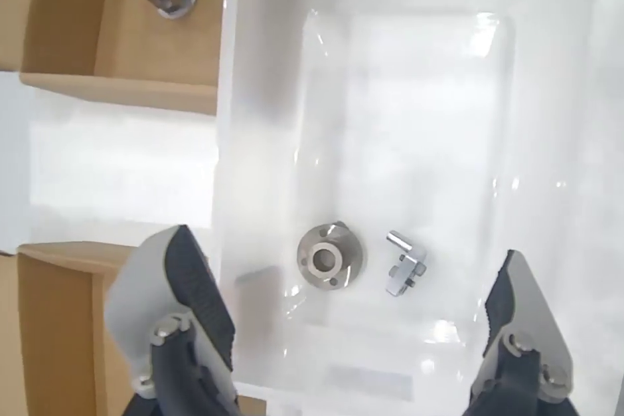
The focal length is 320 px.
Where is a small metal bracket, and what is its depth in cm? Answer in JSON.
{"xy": [405, 270], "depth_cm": 24.9}
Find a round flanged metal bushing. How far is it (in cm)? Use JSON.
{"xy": [332, 256], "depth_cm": 25.6}
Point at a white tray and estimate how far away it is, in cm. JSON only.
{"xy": [257, 18], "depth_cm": 20.1}
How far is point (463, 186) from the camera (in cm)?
24.6
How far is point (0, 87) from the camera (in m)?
0.316
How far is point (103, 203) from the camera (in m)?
0.308
